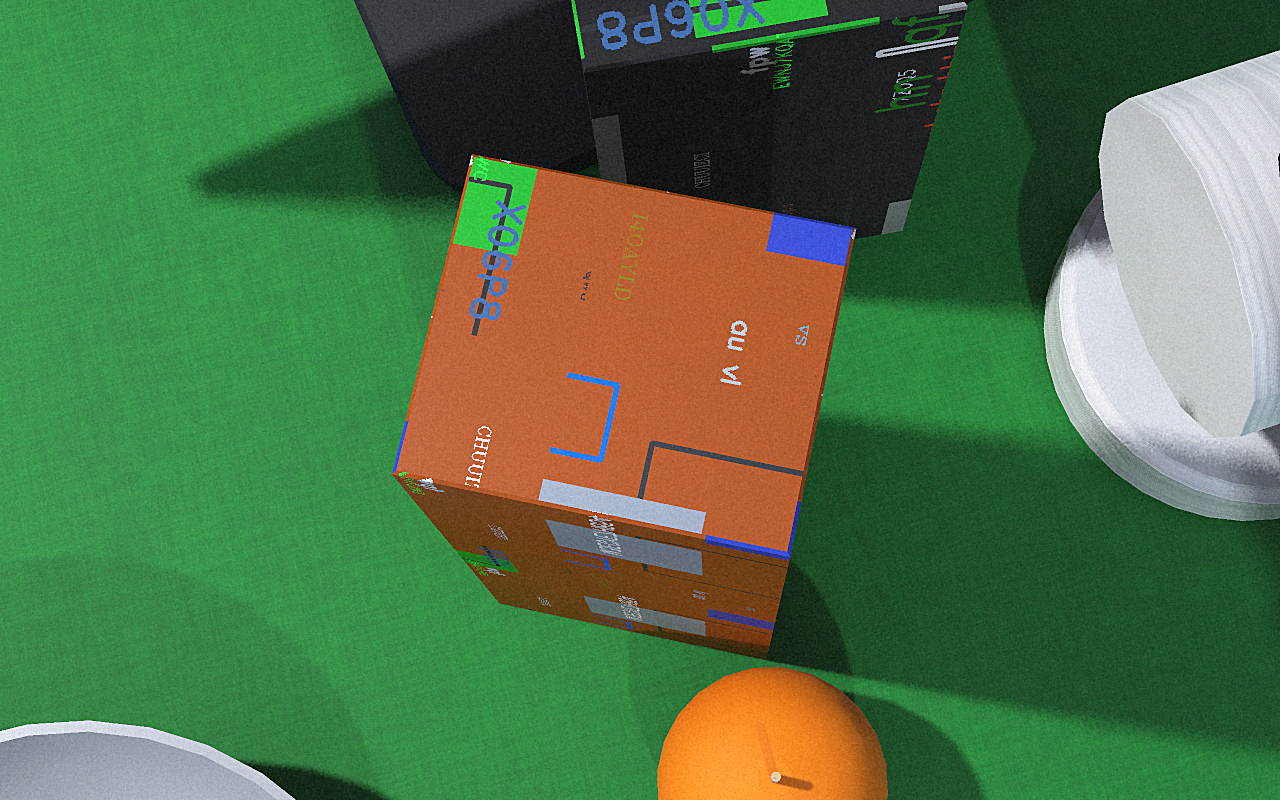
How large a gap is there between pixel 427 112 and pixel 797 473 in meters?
0.265

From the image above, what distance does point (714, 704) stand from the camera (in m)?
0.521

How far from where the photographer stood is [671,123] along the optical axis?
18.95 inches

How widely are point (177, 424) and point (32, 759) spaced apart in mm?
113

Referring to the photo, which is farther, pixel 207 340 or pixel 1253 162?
pixel 207 340

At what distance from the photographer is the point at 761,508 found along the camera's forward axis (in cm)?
38.1

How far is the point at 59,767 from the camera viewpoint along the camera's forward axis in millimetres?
538

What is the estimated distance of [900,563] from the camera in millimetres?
576

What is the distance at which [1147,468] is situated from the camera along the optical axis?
0.553 metres

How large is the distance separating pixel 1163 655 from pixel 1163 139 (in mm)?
181

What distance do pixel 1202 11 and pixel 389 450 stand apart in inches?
11.49

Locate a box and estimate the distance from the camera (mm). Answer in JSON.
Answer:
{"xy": [624, 400], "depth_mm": 387}

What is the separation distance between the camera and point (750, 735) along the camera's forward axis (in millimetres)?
510

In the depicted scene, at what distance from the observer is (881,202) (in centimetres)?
56.9

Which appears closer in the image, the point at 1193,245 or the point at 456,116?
the point at 1193,245

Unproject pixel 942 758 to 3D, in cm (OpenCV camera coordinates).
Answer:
(8.8, 10.4, 56.2)

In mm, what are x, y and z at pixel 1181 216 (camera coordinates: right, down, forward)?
(128, -43, 455)

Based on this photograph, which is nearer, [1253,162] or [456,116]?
[1253,162]
